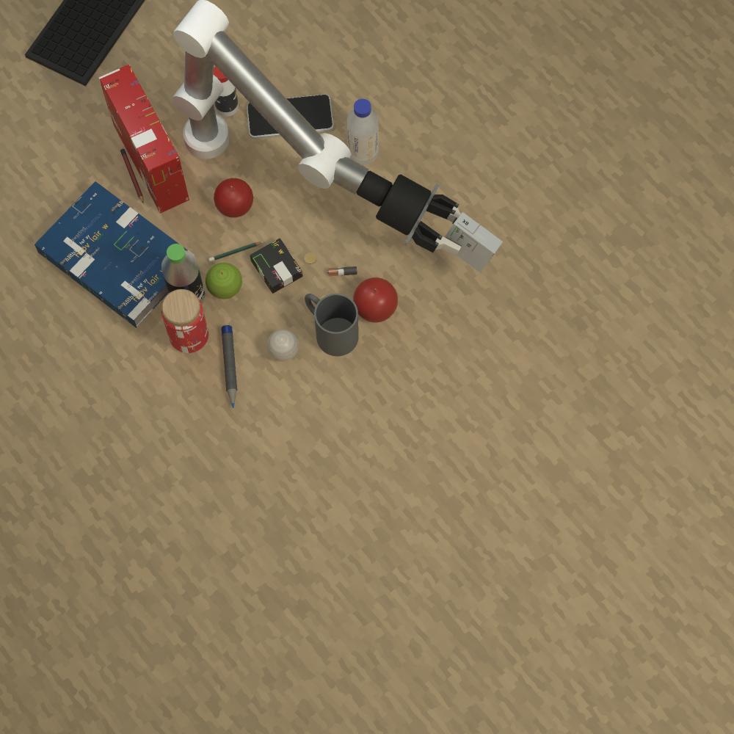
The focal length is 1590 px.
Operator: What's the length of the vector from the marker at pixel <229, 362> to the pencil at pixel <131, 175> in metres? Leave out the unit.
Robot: 0.4
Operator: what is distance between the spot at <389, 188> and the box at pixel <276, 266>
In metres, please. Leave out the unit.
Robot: 0.3
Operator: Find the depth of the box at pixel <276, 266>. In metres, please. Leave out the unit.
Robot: 2.8
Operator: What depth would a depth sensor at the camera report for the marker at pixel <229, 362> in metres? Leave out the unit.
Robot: 2.7
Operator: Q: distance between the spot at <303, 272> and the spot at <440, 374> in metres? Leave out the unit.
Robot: 0.3
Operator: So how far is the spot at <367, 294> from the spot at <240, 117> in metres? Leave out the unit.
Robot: 0.5
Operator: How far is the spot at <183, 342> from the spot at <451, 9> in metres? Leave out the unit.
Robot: 0.8
